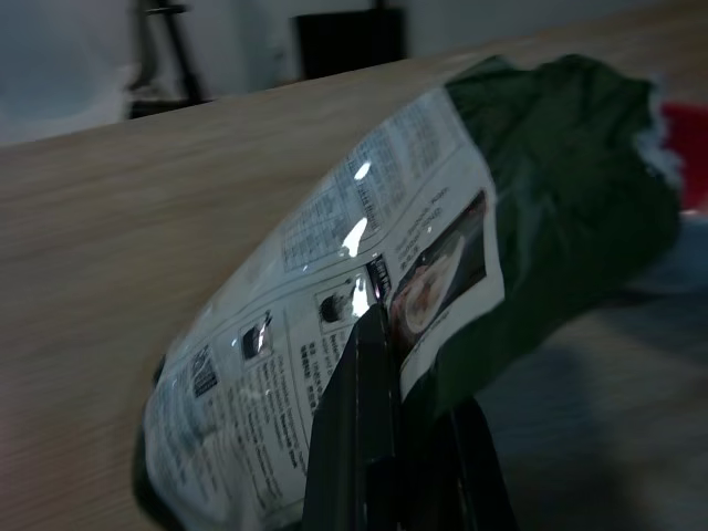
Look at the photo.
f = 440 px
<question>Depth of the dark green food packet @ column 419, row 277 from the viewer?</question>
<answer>0.097 meters</answer>
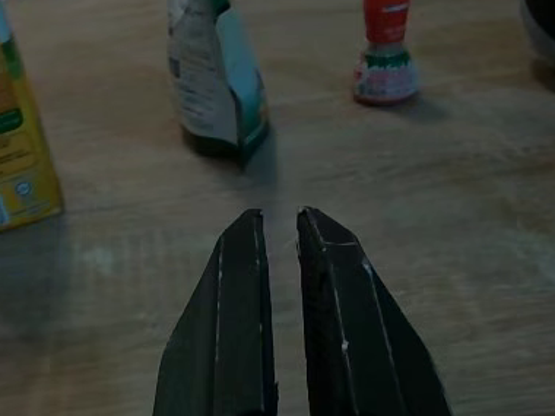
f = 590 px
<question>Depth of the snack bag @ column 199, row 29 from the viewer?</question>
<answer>0.274 meters</answer>
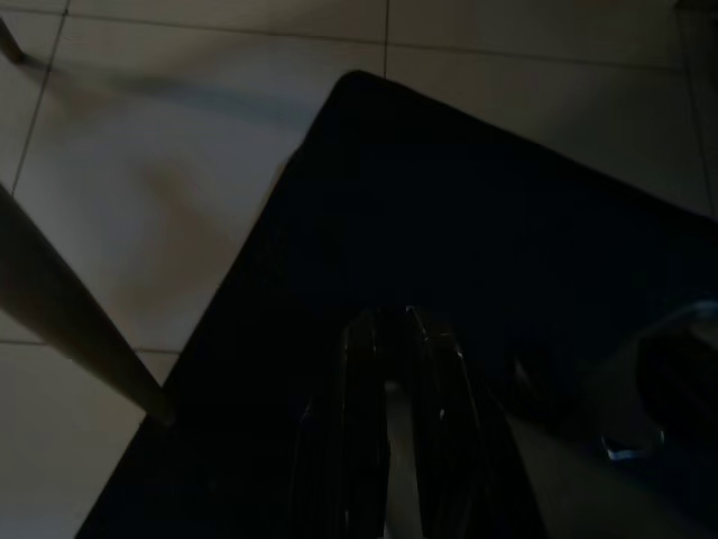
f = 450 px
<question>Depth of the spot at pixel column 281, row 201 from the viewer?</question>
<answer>0.709 meters</answer>
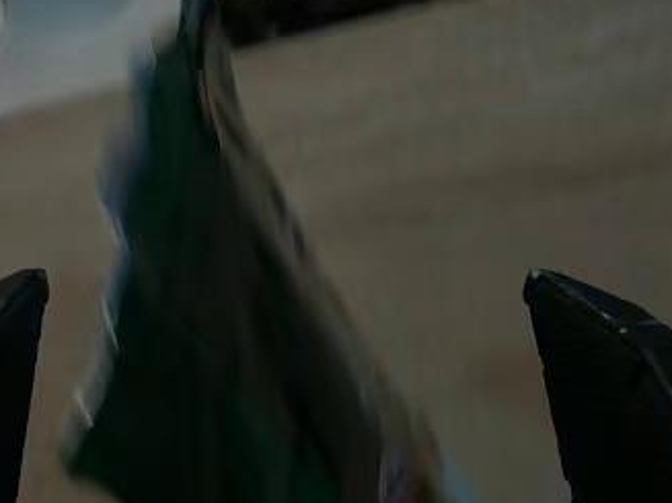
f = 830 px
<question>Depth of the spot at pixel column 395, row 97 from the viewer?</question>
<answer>0.474 meters</answer>
